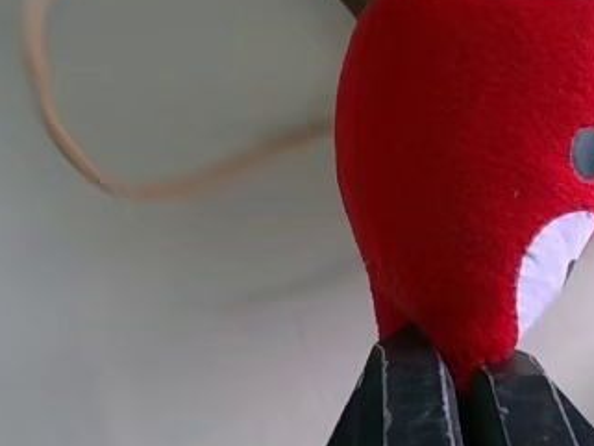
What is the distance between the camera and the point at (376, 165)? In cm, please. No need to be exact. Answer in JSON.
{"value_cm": 9}
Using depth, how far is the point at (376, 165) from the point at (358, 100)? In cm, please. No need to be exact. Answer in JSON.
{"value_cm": 1}
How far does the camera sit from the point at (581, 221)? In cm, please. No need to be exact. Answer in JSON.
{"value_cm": 9}
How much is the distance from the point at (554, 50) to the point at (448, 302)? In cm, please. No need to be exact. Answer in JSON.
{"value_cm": 3}
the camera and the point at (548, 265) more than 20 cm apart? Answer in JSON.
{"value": false}
